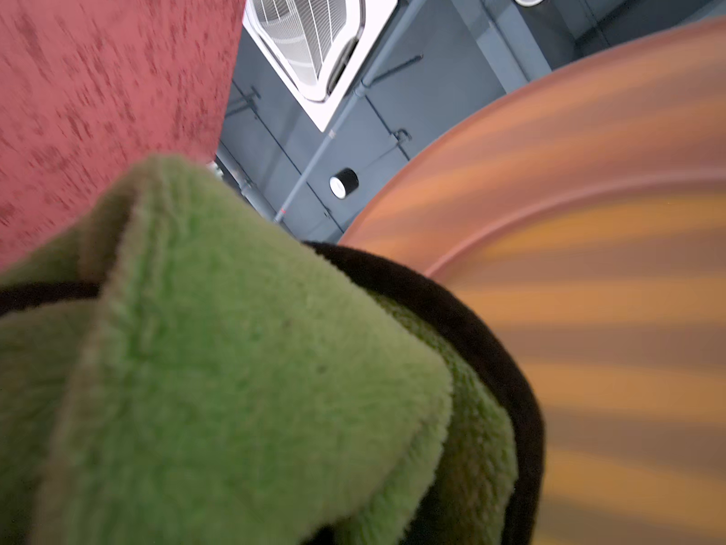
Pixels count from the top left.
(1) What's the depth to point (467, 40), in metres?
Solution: About 1.979 m
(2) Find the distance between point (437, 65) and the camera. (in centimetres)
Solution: About 216.9 cm
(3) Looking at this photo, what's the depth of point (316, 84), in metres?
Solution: About 1.884 m
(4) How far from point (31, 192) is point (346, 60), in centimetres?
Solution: About 163.4 cm
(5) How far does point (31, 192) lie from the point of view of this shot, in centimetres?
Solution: About 44.1 cm
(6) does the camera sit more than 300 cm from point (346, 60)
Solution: No
